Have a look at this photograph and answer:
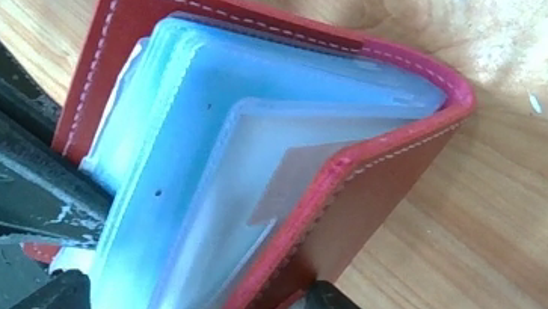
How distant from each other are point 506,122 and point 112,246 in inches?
3.69

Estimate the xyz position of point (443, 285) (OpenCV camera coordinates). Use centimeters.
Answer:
(4.3, 3.4, 16.7)

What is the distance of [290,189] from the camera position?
0.13 metres

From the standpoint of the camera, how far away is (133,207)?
0.14 m

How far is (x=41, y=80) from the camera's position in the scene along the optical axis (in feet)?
0.85

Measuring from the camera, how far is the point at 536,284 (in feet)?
0.50

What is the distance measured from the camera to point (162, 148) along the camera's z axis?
0.14 meters

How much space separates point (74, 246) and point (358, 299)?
0.08 m

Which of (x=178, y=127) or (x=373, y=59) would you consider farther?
(x=373, y=59)

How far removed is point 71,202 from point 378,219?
0.07m

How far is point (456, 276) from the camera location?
164 millimetres

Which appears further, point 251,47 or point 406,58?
point 406,58

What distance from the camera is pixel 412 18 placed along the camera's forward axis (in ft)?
0.53

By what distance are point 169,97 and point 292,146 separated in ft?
0.09

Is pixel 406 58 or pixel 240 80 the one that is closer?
pixel 240 80

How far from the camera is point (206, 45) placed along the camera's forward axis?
0.414ft

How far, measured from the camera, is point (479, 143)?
155 millimetres

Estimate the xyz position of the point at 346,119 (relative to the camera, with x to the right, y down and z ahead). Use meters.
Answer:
(0.014, -0.007, 0.132)

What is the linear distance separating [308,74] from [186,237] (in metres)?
0.04

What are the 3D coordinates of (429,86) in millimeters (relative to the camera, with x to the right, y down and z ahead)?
(34, -15, 149)
